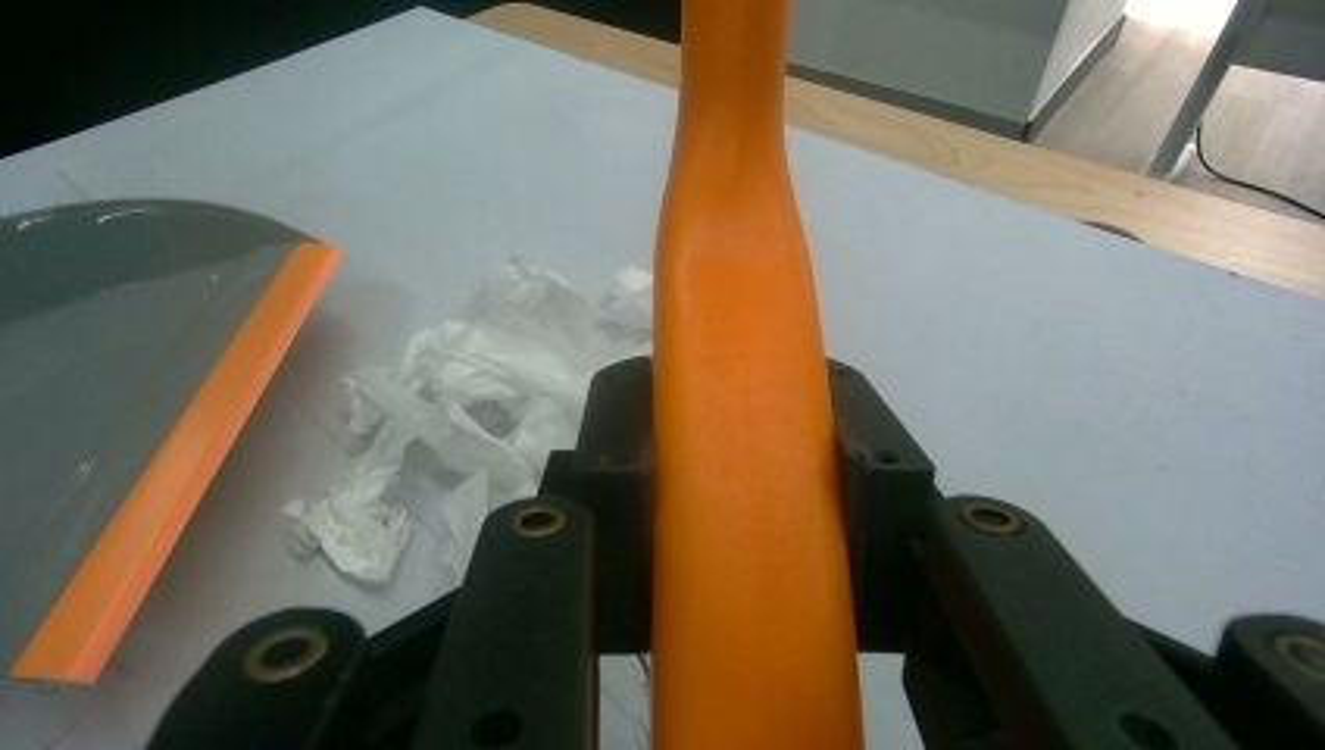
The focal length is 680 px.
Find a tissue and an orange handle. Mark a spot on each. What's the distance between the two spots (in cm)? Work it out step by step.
Tissue: at (476, 401), depth: about 22.2 cm
Orange handle: at (757, 685), depth: about 6.9 cm
Gap in the image plane: about 7.4 cm
Depth gap = 22.2 - 6.9 = 15.3 cm
Distance = sqrt(gap in the image plane^2 + depth gap^2) = sqrt(7.4^2 + 15.3^2) = 17.0 cm
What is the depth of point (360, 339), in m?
0.290
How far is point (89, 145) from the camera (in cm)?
42.1
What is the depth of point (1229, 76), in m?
1.776
